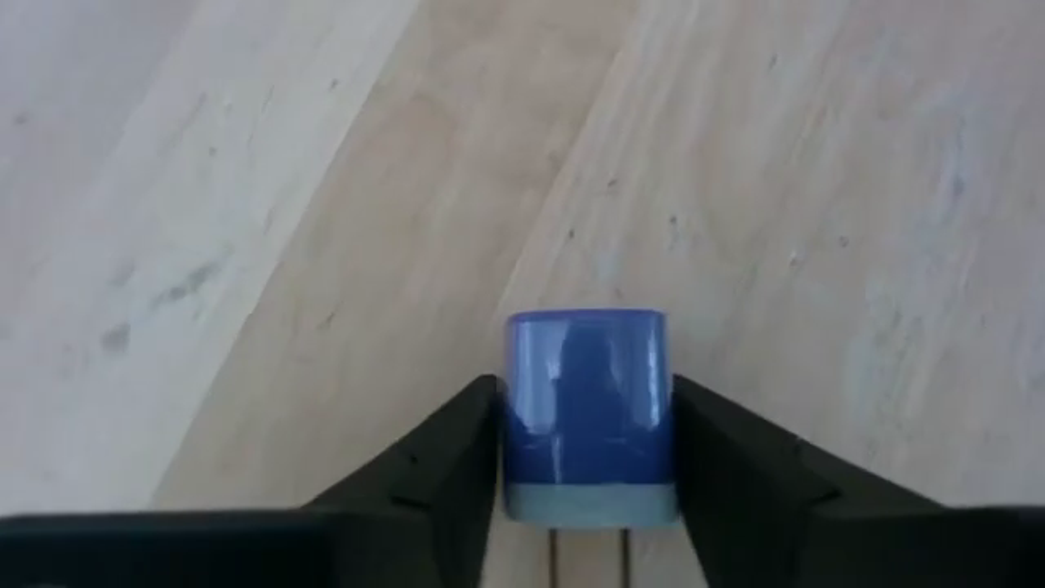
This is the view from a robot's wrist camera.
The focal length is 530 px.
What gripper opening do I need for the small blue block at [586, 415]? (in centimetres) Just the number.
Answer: 2.9
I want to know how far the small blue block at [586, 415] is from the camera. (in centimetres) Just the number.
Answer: 8.6
